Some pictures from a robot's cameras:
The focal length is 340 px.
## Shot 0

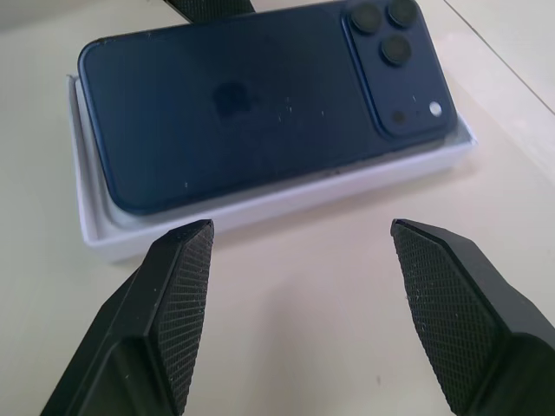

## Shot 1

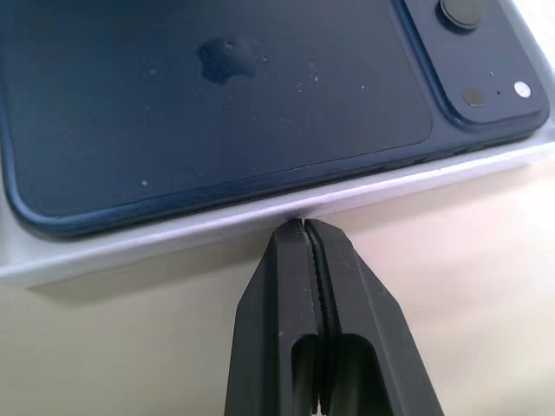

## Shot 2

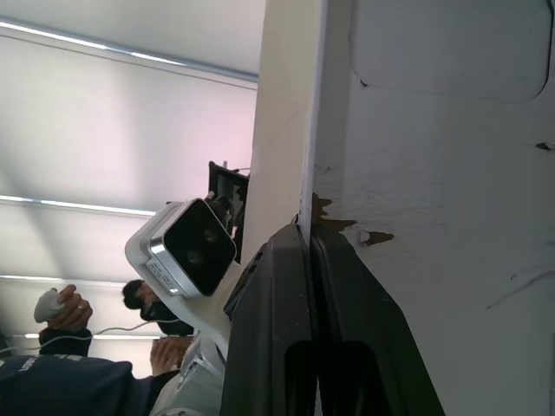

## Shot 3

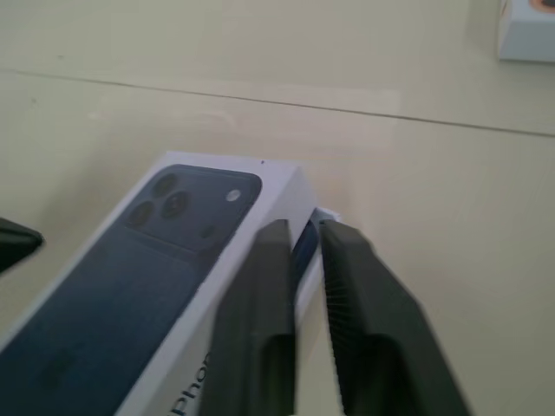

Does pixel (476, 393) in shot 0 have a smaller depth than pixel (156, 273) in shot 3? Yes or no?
Yes.

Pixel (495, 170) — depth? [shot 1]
About 0.120 m.

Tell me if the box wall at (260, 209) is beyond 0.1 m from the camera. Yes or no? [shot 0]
Yes.

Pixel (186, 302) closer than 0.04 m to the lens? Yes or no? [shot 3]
No.

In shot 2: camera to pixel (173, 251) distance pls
About 0.164 m.

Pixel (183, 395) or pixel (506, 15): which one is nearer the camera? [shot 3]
Pixel (183, 395).

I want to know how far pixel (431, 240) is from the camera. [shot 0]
About 0.078 m.

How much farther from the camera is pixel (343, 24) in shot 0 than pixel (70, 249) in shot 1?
0.070 m.

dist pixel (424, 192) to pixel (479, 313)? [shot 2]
About 0.050 m.

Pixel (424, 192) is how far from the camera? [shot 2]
About 0.122 m.

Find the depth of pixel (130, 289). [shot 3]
About 0.113 m.

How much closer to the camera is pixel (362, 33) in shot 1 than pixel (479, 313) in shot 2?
0.021 m.

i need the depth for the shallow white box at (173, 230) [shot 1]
About 0.084 m.

